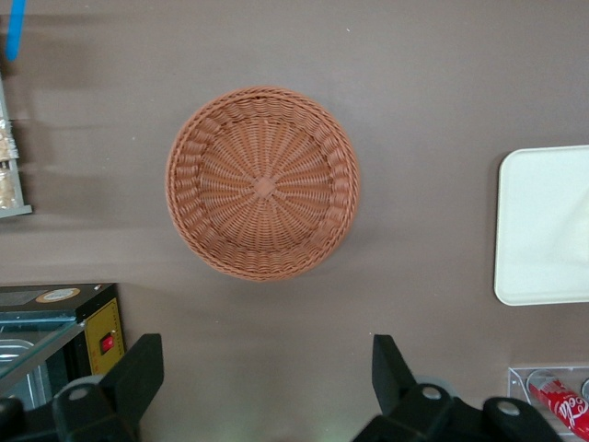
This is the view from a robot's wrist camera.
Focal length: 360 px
Is the tray seen at (542, 221) less than 760mm away from where the picture was taken?
Yes
I'm wondering how far the tray seen at (542, 221) is from the basket seen at (262, 184). Measure in mm.
467
At what distance from the camera does pixel (235, 95) appear? Measure in mm.
512
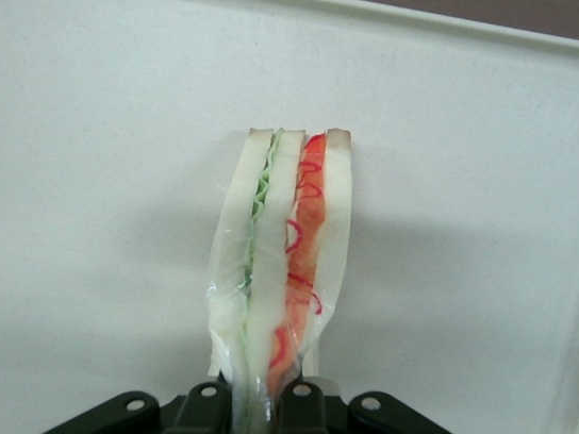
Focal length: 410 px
Is the sandwich seen at (279, 264) less than 220mm away from where the picture was taken?
Yes
I'm wondering how far pixel (42, 281) is from the sandwich seen at (279, 264). Measure in mm.
145
At what distance from the camera does pixel (42, 281) appear? Measure in mm.
212
